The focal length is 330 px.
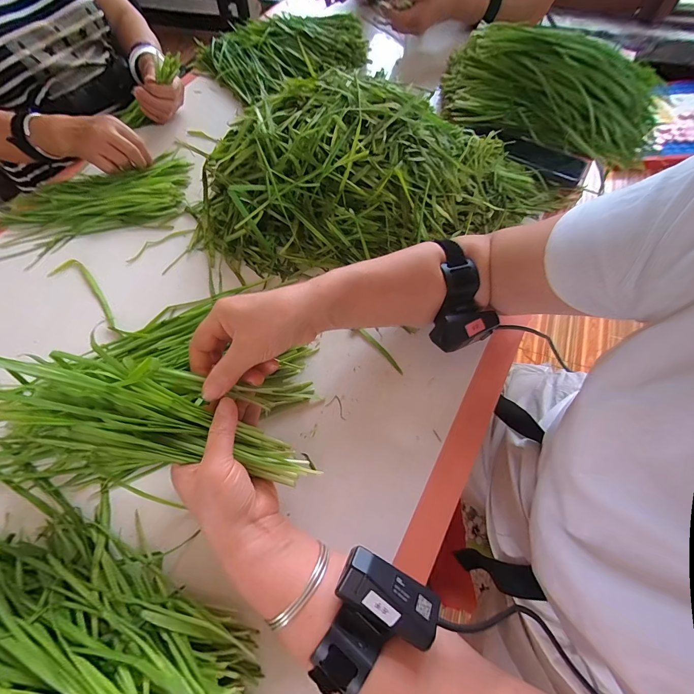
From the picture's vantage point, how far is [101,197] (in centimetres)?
52.5

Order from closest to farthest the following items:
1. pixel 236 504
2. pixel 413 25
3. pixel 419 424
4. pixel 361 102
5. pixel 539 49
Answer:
pixel 236 504, pixel 419 424, pixel 361 102, pixel 539 49, pixel 413 25

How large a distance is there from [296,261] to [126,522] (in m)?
0.347

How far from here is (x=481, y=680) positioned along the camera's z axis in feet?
0.746

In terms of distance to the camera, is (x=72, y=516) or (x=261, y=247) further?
(x=261, y=247)

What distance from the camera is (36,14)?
581 mm

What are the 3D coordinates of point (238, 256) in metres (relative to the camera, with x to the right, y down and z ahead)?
(-0.150, -0.126, 0.461)

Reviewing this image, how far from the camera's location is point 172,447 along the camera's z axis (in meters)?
0.276

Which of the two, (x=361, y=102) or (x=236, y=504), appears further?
(x=361, y=102)

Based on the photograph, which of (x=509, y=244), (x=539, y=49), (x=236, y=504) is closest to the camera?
(x=236, y=504)

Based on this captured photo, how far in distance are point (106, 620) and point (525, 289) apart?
17.74 inches

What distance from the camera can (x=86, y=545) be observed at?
0.314 m

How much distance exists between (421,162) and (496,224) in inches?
5.28

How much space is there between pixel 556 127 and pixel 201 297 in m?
0.575

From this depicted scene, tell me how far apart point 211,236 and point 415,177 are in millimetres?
295

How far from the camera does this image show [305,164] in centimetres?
40.9

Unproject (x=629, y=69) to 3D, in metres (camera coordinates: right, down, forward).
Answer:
(0.427, -0.420, 0.503)

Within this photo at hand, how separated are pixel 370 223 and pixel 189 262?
261mm

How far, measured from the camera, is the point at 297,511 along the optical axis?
0.329 m

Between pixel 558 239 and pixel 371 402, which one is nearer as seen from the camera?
pixel 558 239

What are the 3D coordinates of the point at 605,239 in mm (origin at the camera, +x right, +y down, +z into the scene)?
(176, -73, 226)

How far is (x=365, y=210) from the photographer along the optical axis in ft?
1.422

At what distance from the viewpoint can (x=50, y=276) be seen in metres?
0.482
